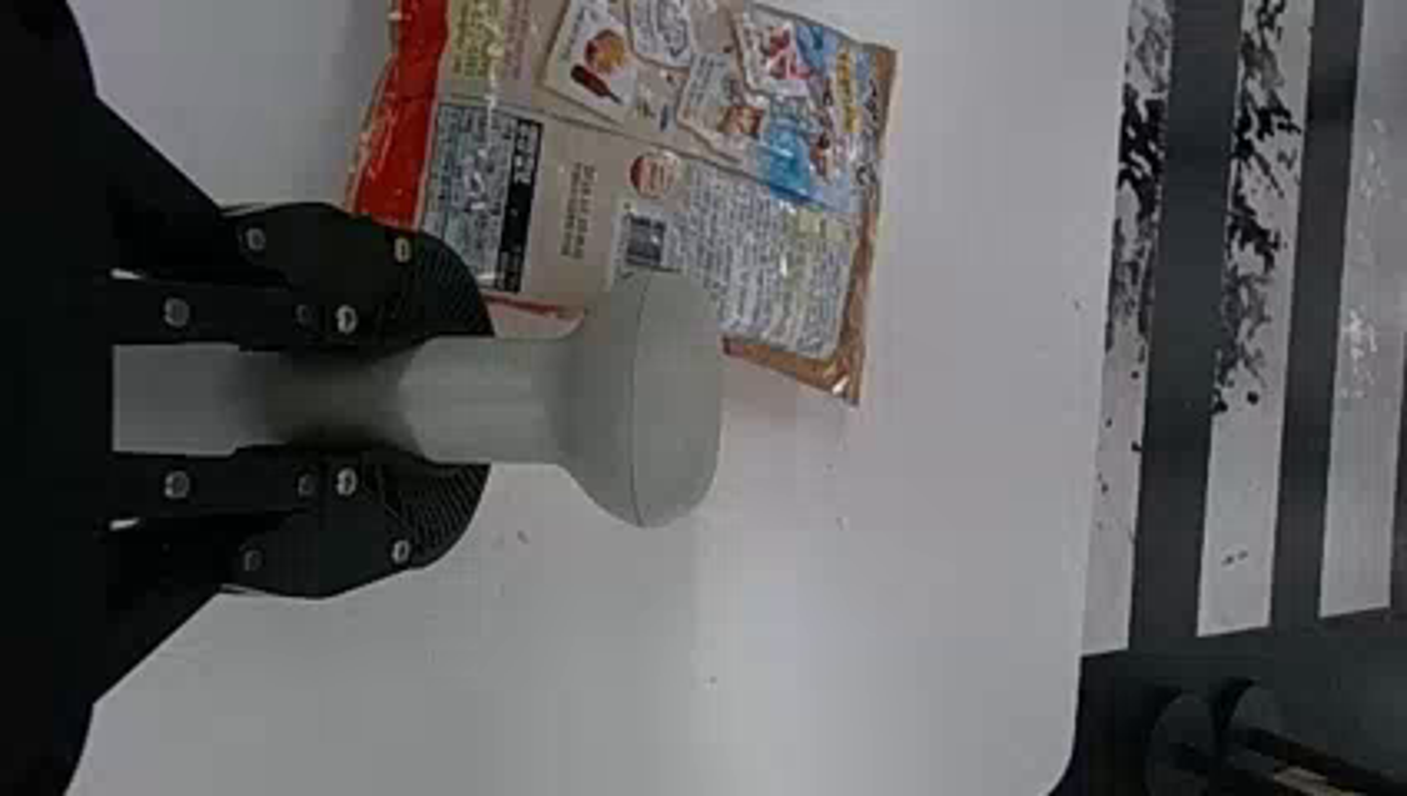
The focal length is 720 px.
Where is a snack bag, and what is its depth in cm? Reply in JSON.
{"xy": [608, 140], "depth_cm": 25.6}
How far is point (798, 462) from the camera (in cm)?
36.0
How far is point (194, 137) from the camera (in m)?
0.238
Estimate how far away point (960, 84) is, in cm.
41.0
